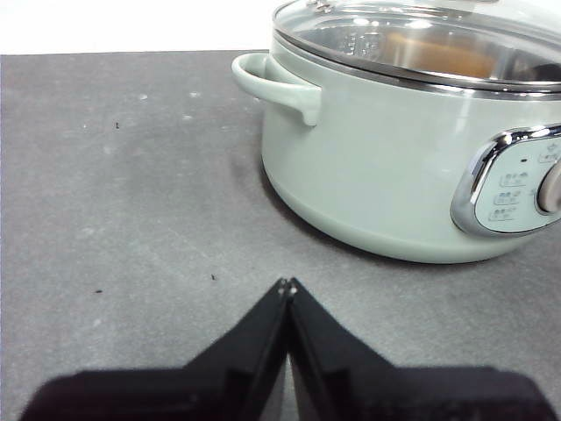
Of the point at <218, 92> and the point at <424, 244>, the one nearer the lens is the point at <424, 244>.
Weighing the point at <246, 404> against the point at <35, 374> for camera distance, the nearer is the point at <246, 404>.
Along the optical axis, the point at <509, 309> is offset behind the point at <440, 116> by 5.6 centimeters.
